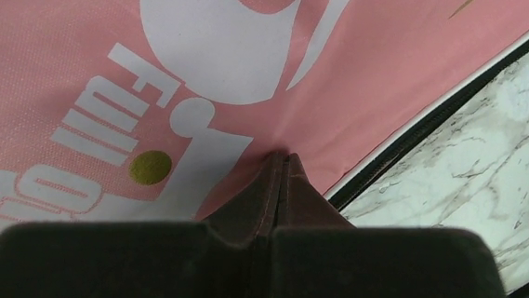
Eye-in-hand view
range to the black zip strip at pixel (x=447, y=109) from gripper tips:
88 mm
